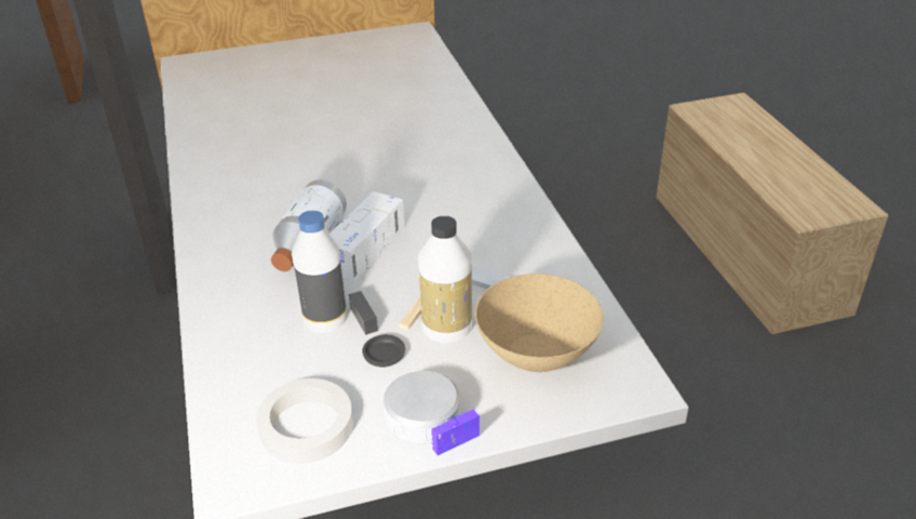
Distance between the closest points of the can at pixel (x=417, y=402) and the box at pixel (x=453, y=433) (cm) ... 0.4
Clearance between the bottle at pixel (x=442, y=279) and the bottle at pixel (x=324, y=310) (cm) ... 9.7
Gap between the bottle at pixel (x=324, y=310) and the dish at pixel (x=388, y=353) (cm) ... 5.1
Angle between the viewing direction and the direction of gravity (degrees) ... 52
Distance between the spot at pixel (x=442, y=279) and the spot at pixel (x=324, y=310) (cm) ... 16.2
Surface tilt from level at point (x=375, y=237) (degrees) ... 89
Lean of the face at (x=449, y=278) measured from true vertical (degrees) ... 0
